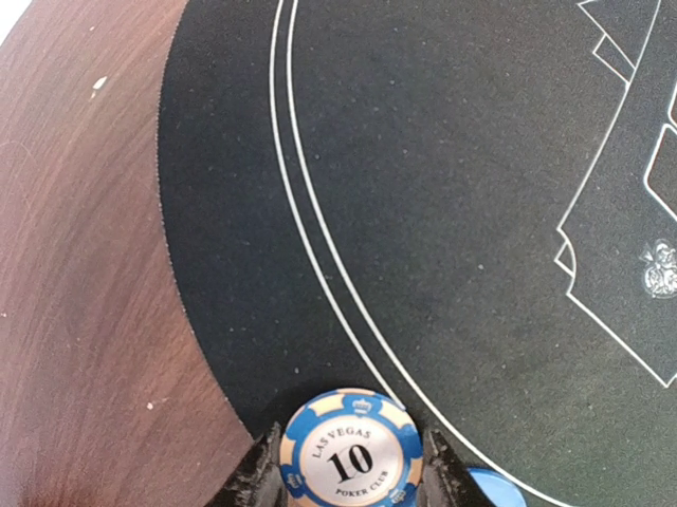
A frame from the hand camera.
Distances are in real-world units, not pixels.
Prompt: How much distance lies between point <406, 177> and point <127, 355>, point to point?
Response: About 4.6in.

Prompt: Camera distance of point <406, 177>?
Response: About 4.0in.

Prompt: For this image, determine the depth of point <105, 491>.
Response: About 4.4in.

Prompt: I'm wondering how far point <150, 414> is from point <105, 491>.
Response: About 2.3in.

